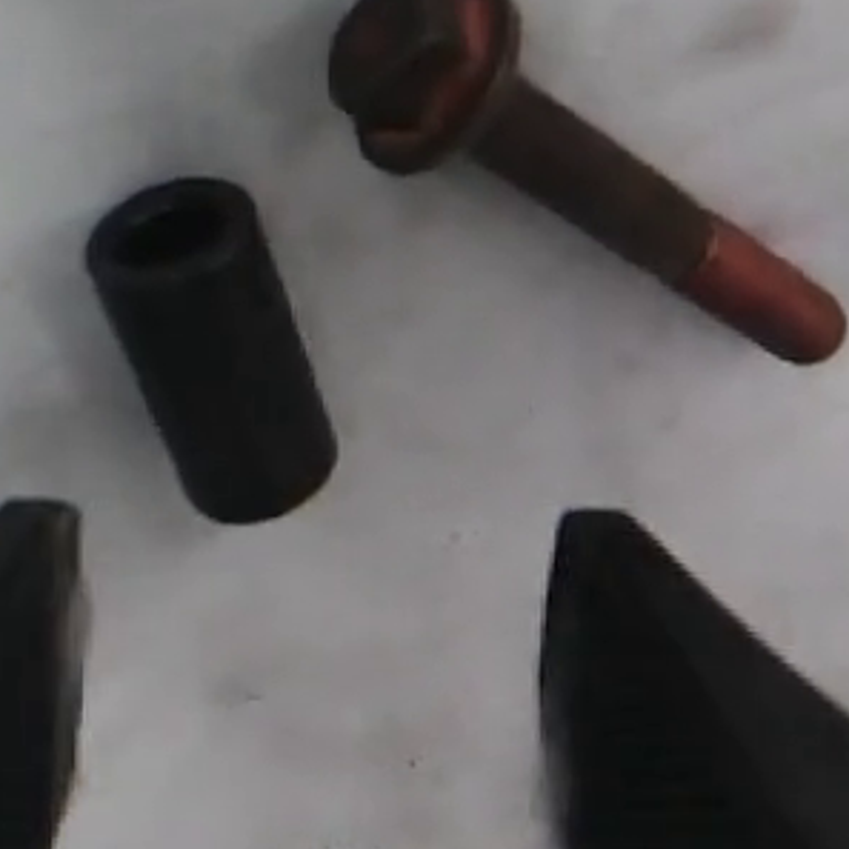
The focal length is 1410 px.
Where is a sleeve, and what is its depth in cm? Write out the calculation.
Pixel: (210, 347)
Edge pixels: (135, 380), (297, 322)
Size in the image = sqrt((297 - 135)^2 + (380 - 322)^2) = 172 px
Physical size ≈ 1.7 cm
Depth = focal length * physical size / size in the image = 1410 * 1.7 / 172 = 13.9 cm
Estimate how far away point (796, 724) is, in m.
0.083
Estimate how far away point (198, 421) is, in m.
0.145
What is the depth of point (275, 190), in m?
0.151
